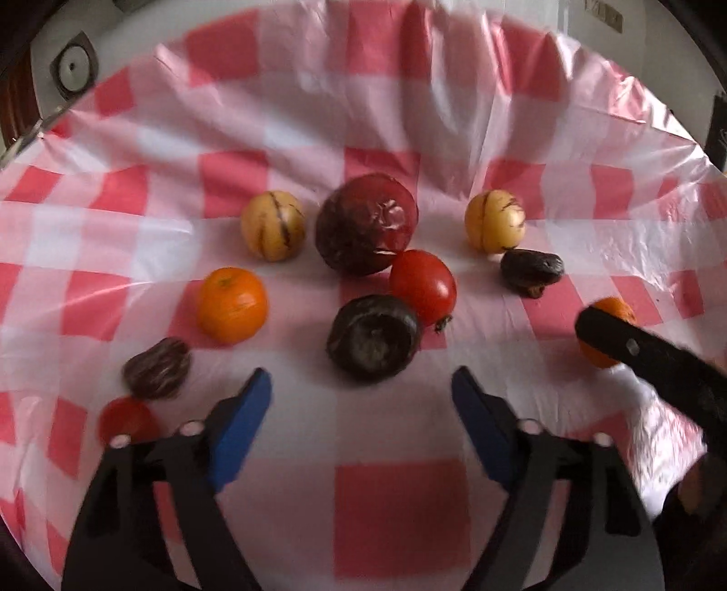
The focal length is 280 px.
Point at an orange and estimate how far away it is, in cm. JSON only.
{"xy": [233, 298], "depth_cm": 12.6}
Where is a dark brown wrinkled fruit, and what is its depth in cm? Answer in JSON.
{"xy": [155, 374], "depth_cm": 10.3}
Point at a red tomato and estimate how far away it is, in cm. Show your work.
Location: (420, 277)
Edges: (395, 257), (451, 311)
Size in the image = sqrt((451 - 395)**2 + (311 - 257)**2) = 78 px
Real size ~ 3.9 cm
Distance from the camera = focal length * real size / size in the image = 280 * 3.9 / 78 = 14.0 cm
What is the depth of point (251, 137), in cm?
16.3
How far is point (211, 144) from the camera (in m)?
0.16
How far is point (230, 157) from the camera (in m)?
0.17
